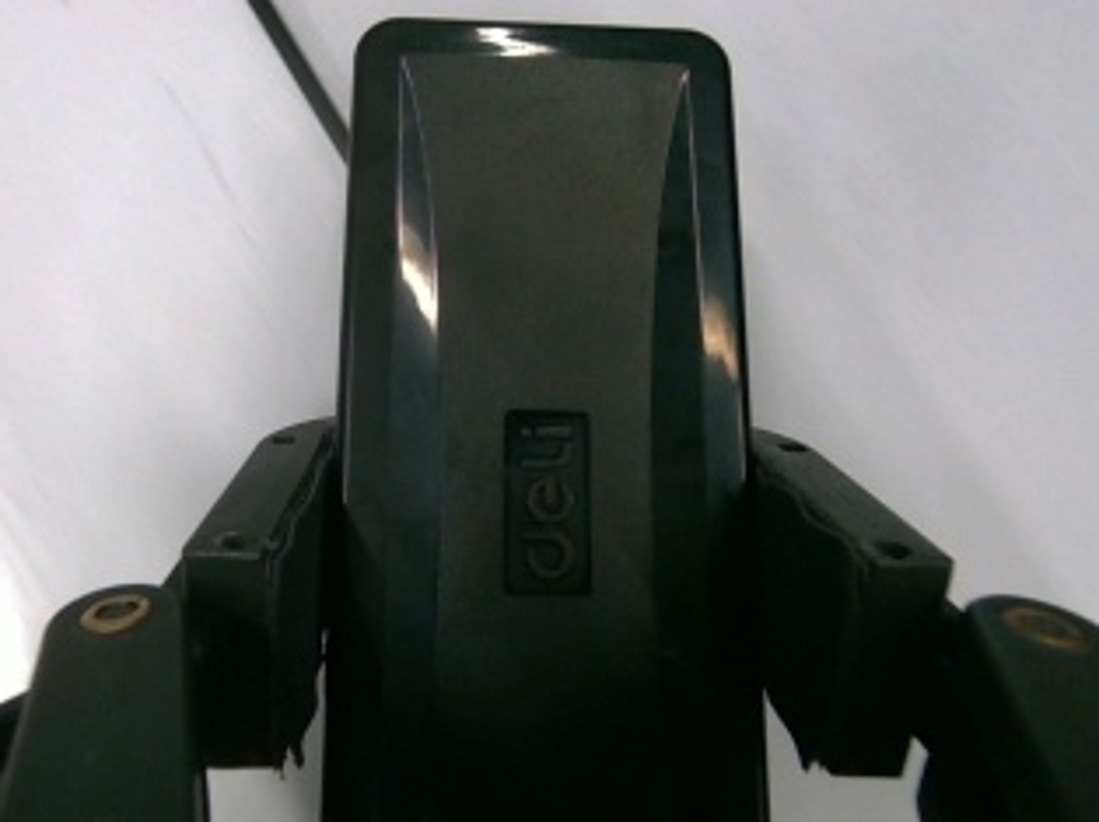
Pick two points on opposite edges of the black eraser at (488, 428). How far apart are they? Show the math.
True span ≈ 4.3 cm
Endpoints: (341, 428), (743, 428)
Apparent span = 743 - 341 = 402 px
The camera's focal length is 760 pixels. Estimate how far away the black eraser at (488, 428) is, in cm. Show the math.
Depth = focal length · true span / apparent span = 760 · 4.3 / 402 = 8.1 cm
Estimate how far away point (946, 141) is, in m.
0.150
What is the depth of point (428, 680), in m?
0.076
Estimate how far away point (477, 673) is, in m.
0.076
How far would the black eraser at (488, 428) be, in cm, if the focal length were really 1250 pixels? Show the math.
Depth = focal length · true span / apparent span = 1250 · 4.3 / 402 = 13.4 cm
